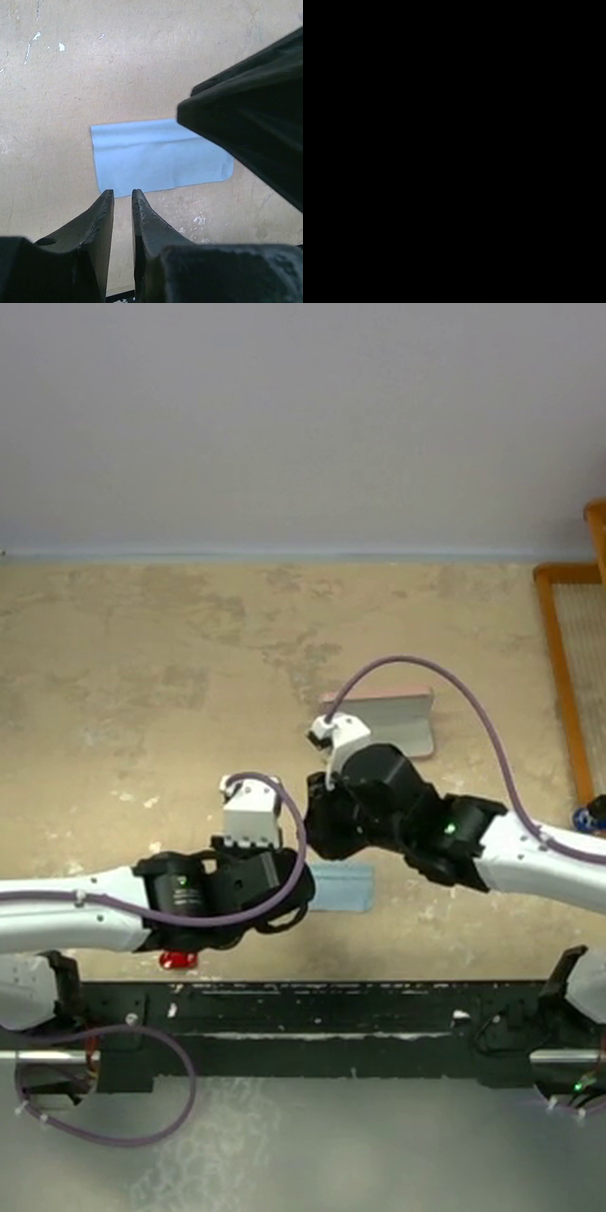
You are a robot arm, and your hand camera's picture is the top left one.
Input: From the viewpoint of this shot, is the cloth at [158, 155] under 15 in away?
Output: yes
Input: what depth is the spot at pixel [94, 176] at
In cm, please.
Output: 22.0 cm
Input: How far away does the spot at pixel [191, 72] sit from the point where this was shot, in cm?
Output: 24.4 cm
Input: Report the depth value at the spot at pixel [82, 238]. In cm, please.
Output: 7.5 cm
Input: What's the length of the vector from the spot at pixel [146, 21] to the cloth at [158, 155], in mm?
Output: 127 mm
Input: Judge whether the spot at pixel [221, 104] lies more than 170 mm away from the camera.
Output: no
